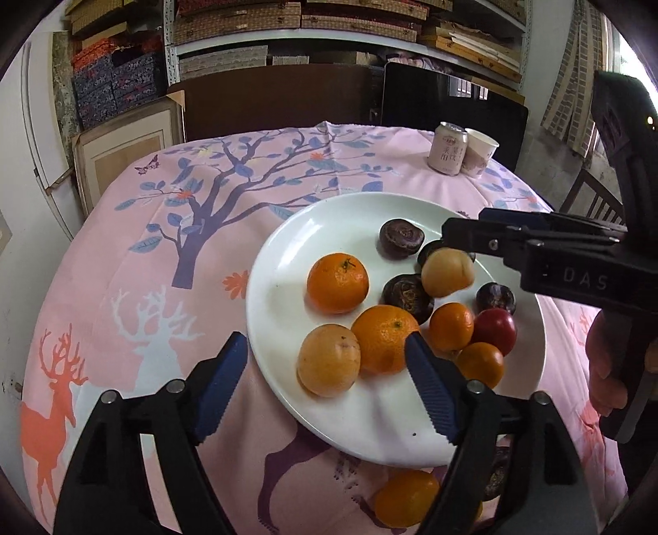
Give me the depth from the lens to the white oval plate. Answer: That's 0.138 m.
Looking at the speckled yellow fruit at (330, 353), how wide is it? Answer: Something like 0.035 m.
